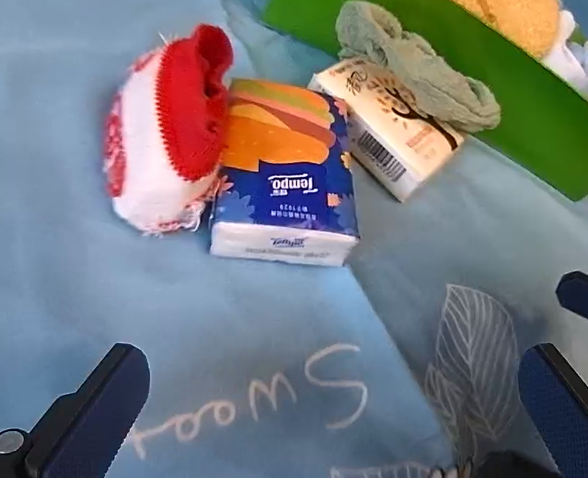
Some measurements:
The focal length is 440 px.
Q: Does the camera see the point at <130, 187> at a greater distance than the point at <105, 1>?
A: Nope.
Q: Give an estimate of the distance between the point at <129, 105> and the point at <44, 166>. (Unit: millimeters) Reply in plain English.
A: The estimated distance from the point at <44, 166> to the point at <129, 105> is 44 mm.
Q: What's the spatial distance between the point at <130, 187> and the point at <212, 39> (millimeters)? Reply in plain English.
A: The estimated distance from the point at <212, 39> to the point at <130, 187> is 65 mm.
Q: What's the camera's distance to the point at <343, 417> (millimeters)? Reply in plain English.
A: The distance from the camera to the point at <343, 417> comes out to 148 mm.
Q: The point at <129, 105> — depth (millimeters)? Reply in plain English.
A: The estimated depth of the point at <129, 105> from the camera is 150 mm.
Q: How far does the camera sit from the point at <572, 389> (millimeters)? Reply in plain English.
A: The image puts the point at <572, 389> at a depth of 78 mm.
